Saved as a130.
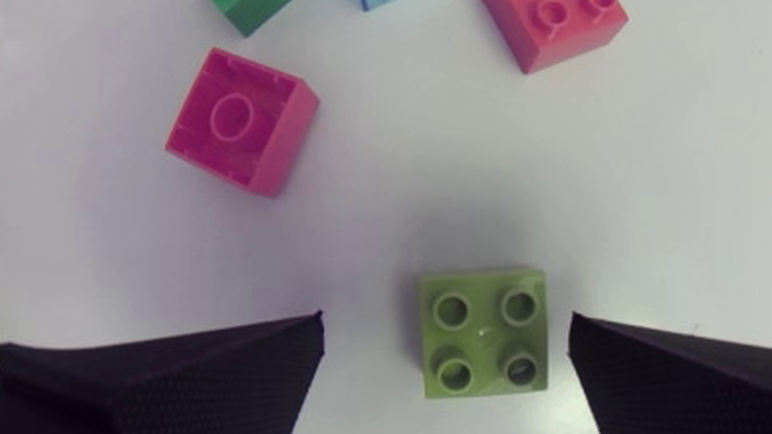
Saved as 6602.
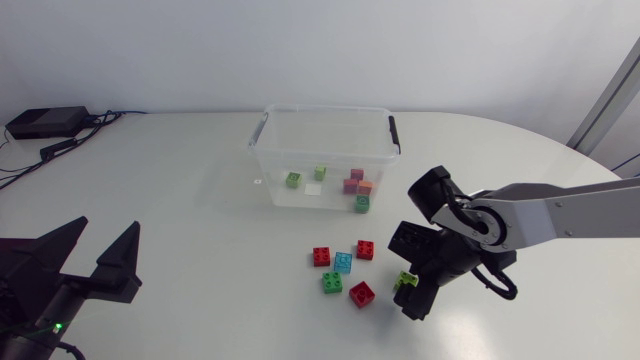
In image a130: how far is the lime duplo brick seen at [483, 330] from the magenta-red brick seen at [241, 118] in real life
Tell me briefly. ~8.4 cm
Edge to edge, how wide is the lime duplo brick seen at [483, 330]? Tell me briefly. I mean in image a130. Best guess: 3.1 cm.
